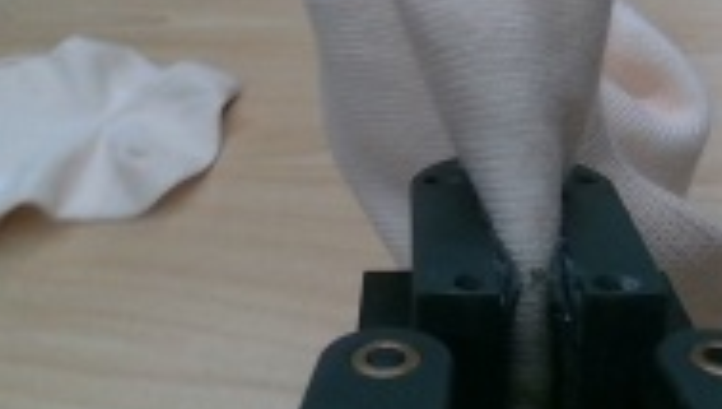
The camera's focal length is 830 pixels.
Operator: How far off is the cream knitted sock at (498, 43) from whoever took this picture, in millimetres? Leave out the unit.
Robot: 88
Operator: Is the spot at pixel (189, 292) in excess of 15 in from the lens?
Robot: no
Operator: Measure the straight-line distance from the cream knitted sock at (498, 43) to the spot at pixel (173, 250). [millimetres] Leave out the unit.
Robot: 203
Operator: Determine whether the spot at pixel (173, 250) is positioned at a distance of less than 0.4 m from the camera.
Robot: yes
